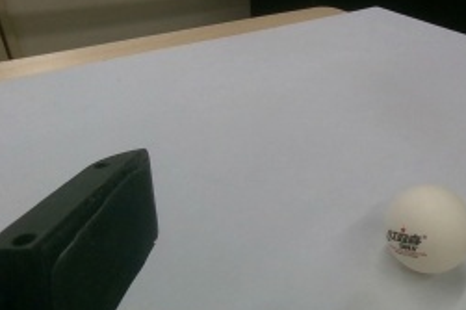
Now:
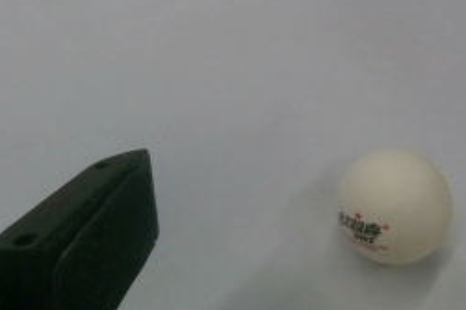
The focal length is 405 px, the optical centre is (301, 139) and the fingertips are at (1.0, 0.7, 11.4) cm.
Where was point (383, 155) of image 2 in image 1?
[419, 187]
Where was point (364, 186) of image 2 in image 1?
[407, 207]
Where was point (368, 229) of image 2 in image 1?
[411, 239]
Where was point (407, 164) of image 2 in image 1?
[439, 193]
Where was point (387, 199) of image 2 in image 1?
[425, 216]
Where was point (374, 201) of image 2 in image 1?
[415, 217]
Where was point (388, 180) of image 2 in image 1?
[425, 203]
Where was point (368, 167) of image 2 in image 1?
[408, 195]
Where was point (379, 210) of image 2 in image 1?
[419, 224]
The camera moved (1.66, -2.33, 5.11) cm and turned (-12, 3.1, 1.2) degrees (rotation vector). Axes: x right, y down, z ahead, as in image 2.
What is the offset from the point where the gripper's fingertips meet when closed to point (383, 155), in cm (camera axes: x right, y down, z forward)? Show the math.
In image 1: (419, 187)
Lens distortion: small
Without the rotation = (419, 187) rotated by (12, -3.1, -1.2) degrees = (395, 100)
Shift in y = 100 - 155 = -55 px
Pixels from centre = 100 - 139 = -39 px
Depth = (focal length × move down - pixels from centre × move ahead) / shift = (405 × (-2.33) - (-39) × 5.11) / (-55) = (-943.65 - (-199.29)) / (-55) = -744.36 / (-55) = 13.5 cm
Right of the camera = (x - centre x) × depth / focal length = (383 - 301) × 13.5 / 405 = 2.7 cm
Down from the camera = (y - centre y) × depth / focal length = (155 - 139) × 13.5 / 405 = 0.5 cm
From the fingertips = (right, down, depth) - fingertips = (2.7, 0.5, 13.5) - (1.0, 0.7, 11.4) = (1.7, -0.2, 2.1) cm
Between the fingers? no
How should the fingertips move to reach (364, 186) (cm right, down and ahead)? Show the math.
In image 1: (407, 207)
Lens distortion: small
Without the rotation = (407, 207) rotated by (12, -3.1, -1.2) degrees = (383, 119)
Shift in y = 119 - 186 = -67 px
Pixels from centre = 119 - 139 = -20 px
Depth = (focal length × move down - pixels from centre × move ahead) / shift = (405 × (-2.33) - (-20) × 5.11) / (-67) = (-943.65 - (-102.2)) / (-67) = -841.45 / (-67) = 12.6 cm
Right of the camera = (x - centre x) × depth / focal length = (364 - 301) × 12.6 / 405 = 2.0 cm
Down from the camera = (y - centre y) × depth / focal length = (186 - 139) × 12.6 / 405 = 1.5 cm
From the fingertips = (right, down, depth) - fingertips = (2.0, 1.5, 12.6) - (1.0, 0.7, 11.4) = (1.0, 0.8, 1.2) cm
Between the fingers? maybe
